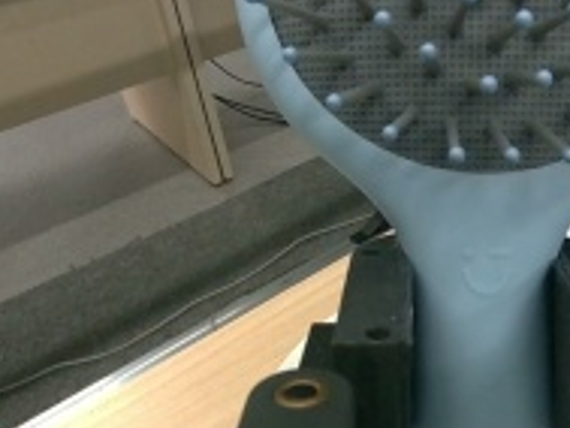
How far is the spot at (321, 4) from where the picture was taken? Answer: 0.09 m.
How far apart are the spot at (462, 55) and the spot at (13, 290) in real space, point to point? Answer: 1.71 m.
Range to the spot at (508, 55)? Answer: 0.08 m.
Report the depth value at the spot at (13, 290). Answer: 1.66 m.
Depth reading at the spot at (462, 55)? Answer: 0.08 m.
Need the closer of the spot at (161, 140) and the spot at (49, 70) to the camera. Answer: The spot at (49, 70).
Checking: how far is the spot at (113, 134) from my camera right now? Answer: 2.26 m.
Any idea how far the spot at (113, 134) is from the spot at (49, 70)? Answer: 0.70 m.
